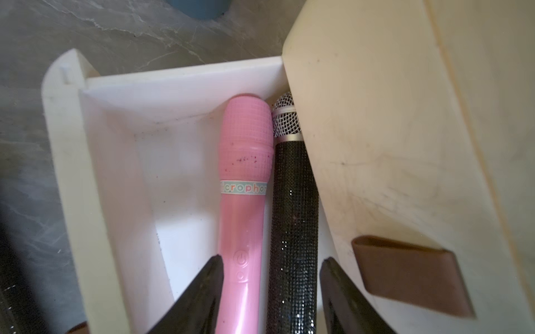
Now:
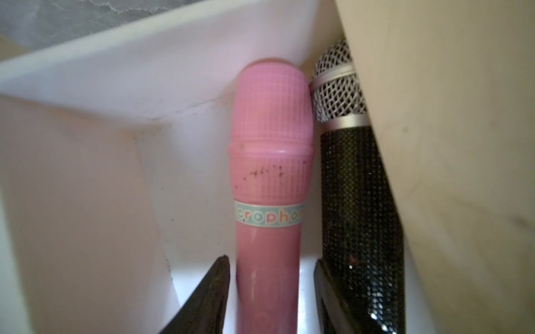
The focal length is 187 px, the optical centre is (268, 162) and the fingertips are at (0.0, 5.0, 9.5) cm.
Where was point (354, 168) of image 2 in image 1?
[295, 164]
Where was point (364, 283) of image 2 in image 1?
[300, 231]
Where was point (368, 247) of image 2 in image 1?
[302, 209]
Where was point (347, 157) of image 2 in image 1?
[291, 157]
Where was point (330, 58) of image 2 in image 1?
[283, 101]
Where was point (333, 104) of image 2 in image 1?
[283, 127]
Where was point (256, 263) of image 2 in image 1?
[236, 217]
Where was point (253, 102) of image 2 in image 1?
[239, 118]
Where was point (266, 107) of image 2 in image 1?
[247, 121]
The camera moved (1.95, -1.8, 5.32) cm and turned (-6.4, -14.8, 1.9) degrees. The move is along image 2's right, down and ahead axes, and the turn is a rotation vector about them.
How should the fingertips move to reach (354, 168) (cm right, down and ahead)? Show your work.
Match in image 1: (295, 164)
Lens distortion: small
Corrected for the turn = (295, 164) rotated by (6.4, 14.8, -1.9) degrees = (347, 140)
Disparity in y = 140 - 168 = -28 px
Pixels from centre = 140 - 162 = -22 px
Depth = (focal length * move down - pixels from centre * move ahead) / disparity = (187 * (-1.8) - (-22) * 5.32) / (-28) = (-336.6 - (-117.04)) / (-28) = -219.56 / (-28) = 7.8 cm
Right of the camera = (x - centre x) * depth / focal length = (354 - 268) * 7.8 / 187 = 3.6 cm
Down from the camera = (y - centre y) * depth / focal length = (168 - 162) * 7.8 / 187 = 0.3 cm
From the fingertips = (right, down, depth) - fingertips = (3.6, 0.3, 7.8) - (0.0, 5.0, 9.5) = (3.6, -4.7, -1.7) cm
Between the fingers? no
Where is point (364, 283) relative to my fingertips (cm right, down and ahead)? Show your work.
Match in image 1: (300, 231)
Lens distortion: small
Corrected for the turn = (300, 231) rotated by (6.4, 14.8, -1.9) degrees = (353, 211)
Disparity in y = 211 - 283 = -72 px
Pixels from centre = 211 - 162 = 49 px
Depth = (focal length * move down - pixels from centre * move ahead) / disparity = (187 * (-1.8) - 49 * 5.32) / (-72) = (-336.6 - 260.68) / (-72) = -597.28 / (-72) = 8.3 cm
Right of the camera: about 4.2 cm
Down from the camera: about 5.1 cm
From the fingertips = (right, down, depth) - fingertips = (4.2, 5.1, 8.3) - (0.0, 5.0, 9.5) = (4.2, 0.1, -1.2) cm
Between the fingers? maybe
